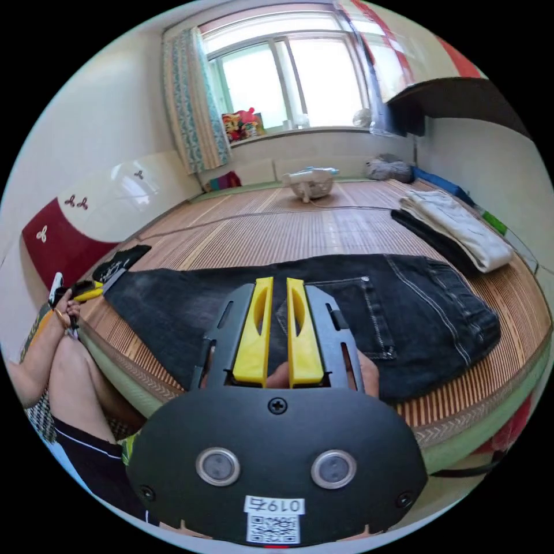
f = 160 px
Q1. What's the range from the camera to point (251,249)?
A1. 24.9 inches.

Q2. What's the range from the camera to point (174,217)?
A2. 61.6 inches.

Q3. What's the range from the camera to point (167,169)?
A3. 60.3 inches.

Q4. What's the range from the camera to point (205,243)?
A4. 29.8 inches.

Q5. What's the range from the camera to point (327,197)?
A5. 42.6 inches.

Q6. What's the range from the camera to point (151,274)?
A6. 23.8 inches.

